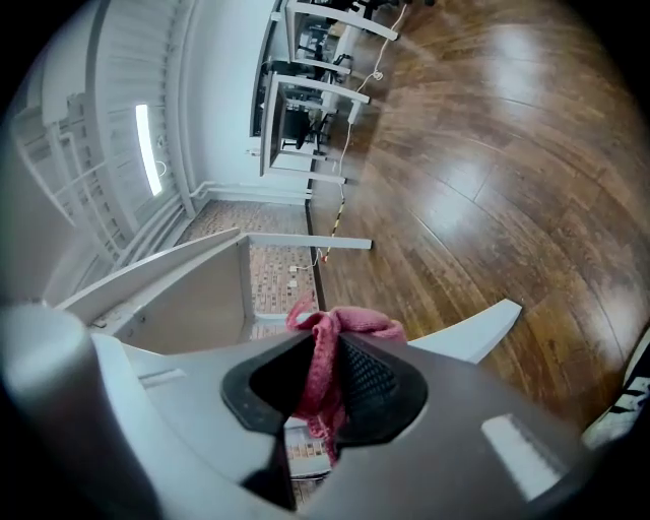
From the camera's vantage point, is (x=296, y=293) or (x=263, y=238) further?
(x=296, y=293)

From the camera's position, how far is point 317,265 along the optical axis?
2332 millimetres

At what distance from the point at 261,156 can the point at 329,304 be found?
1610 mm

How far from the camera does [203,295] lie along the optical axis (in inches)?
15.50

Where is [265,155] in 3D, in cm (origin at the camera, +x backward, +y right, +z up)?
(-105.5, -50.3, 80.6)

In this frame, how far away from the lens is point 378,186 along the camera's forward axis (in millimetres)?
842

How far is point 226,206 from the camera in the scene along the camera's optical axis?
293.4cm

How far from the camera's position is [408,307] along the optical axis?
0.60m

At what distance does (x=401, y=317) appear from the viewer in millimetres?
634

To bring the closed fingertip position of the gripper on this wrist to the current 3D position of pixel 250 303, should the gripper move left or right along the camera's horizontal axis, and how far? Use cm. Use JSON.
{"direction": "left", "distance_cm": 45.7}

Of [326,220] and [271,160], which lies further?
[326,220]

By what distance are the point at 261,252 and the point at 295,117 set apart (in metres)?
2.12

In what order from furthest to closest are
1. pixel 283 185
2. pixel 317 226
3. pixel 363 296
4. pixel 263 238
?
pixel 283 185 → pixel 317 226 → pixel 363 296 → pixel 263 238

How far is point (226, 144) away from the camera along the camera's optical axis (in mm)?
2263

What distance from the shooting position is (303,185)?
3.22 m

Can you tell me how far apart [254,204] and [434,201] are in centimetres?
353.2

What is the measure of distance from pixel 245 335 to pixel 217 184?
3.26 metres

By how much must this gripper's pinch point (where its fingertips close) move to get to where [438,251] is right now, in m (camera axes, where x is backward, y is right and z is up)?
(-0.365, 0.395, 0.069)

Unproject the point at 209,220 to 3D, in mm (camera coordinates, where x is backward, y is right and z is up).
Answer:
(-2507, -2300, 682)

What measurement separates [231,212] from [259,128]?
176.9cm

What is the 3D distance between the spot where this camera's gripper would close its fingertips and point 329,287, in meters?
1.67

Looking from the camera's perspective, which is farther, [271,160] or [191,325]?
[271,160]

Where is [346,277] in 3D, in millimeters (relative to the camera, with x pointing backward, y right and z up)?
(-1270, 158, -183)

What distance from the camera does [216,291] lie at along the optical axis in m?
0.49

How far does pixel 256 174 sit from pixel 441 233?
3.44m

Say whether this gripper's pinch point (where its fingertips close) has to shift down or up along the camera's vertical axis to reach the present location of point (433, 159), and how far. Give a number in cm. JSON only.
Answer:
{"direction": "up", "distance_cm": 42.2}

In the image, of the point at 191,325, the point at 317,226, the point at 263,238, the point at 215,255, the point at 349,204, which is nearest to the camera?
the point at 191,325
